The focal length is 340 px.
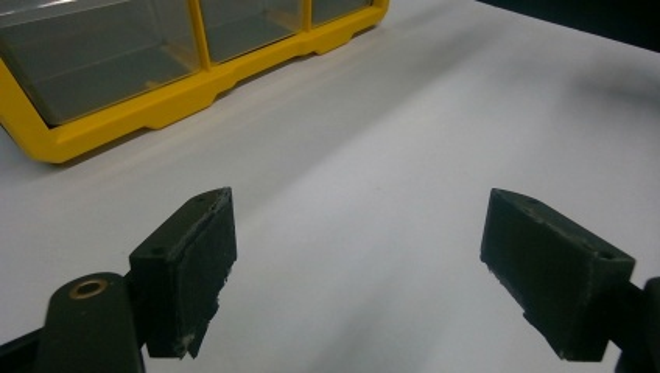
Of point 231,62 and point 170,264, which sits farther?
point 231,62

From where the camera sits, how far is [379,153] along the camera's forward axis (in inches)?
10.62

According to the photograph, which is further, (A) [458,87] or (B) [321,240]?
(A) [458,87]

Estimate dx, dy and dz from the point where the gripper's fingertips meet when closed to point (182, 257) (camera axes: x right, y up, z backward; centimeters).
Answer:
(-3.9, -0.7, 4.7)

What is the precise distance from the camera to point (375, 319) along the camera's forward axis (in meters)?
0.180

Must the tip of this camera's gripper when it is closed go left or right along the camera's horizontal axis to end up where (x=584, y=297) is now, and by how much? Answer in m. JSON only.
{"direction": "right", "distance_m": 0.040}

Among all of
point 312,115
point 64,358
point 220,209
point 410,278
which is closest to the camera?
point 64,358

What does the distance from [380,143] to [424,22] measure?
269 millimetres

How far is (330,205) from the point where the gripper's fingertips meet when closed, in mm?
116

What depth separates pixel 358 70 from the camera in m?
0.354

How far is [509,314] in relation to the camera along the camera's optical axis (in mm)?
188

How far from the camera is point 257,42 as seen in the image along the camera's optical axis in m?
0.313

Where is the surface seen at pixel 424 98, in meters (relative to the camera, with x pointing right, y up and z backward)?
(0.091, 0.086, -0.328)

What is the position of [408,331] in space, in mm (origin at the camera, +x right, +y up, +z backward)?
(41, -76, -177)

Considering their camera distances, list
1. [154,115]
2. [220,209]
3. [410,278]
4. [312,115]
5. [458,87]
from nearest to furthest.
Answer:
[220,209], [410,278], [154,115], [312,115], [458,87]

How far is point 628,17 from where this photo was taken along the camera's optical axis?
51.8 cm

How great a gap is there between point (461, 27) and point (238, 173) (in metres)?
0.380

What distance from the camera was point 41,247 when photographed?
0.190 metres

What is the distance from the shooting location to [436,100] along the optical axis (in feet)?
1.078

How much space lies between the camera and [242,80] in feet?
1.059

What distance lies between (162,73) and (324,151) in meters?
0.138

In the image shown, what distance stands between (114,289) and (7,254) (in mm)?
188

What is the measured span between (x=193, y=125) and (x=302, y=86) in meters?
0.109

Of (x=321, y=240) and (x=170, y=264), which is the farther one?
(x=321, y=240)

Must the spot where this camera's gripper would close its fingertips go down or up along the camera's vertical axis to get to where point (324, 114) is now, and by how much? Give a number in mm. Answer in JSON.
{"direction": "up", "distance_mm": 72}

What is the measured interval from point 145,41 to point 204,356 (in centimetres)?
21.0

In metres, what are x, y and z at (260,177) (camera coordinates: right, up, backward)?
(-0.049, 0.006, -0.241)
